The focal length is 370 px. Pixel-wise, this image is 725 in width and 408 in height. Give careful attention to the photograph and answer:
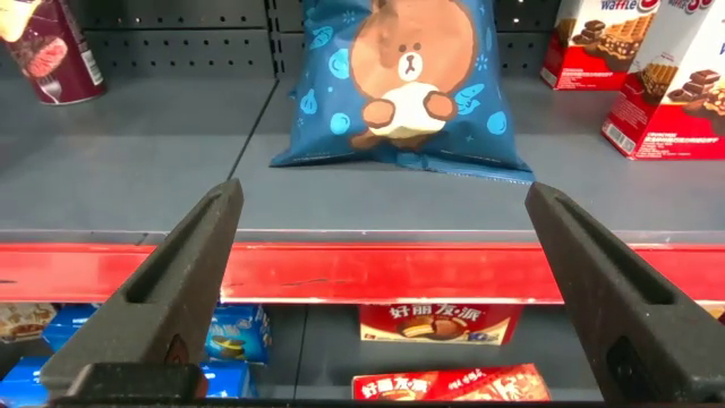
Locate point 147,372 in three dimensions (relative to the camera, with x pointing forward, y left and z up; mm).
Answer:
(60, 35, -27)

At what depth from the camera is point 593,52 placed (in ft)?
1.312

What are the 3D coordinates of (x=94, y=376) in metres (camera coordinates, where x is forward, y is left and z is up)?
(0.059, 0.043, -0.028)

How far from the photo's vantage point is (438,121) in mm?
257

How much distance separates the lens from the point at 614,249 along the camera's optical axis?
0.301 feet

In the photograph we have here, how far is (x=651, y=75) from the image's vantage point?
282 mm

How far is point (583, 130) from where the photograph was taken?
13.76 inches

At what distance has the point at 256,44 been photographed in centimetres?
44.0

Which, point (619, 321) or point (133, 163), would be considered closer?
point (619, 321)

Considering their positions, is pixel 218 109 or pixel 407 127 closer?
pixel 407 127

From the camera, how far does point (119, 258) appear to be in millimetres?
246

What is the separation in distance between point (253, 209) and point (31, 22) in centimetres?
31.0

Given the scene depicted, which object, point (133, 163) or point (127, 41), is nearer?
point (133, 163)

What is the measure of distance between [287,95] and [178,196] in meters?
0.192

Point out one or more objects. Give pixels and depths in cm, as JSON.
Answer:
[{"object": "blue chip bag", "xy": [397, 84], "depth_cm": 25.3}]

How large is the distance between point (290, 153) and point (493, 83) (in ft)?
0.515

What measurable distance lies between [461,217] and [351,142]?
9.6cm

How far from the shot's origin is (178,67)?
1.500ft
